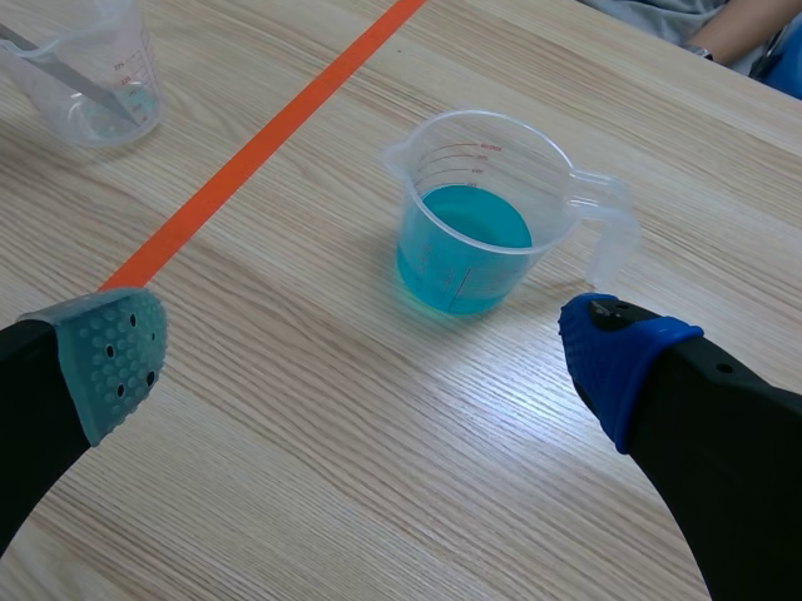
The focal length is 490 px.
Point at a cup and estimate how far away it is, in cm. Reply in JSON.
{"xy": [481, 214], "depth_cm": 29.6}
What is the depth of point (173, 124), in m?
0.346
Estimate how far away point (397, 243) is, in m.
0.322
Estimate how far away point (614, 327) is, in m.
0.094
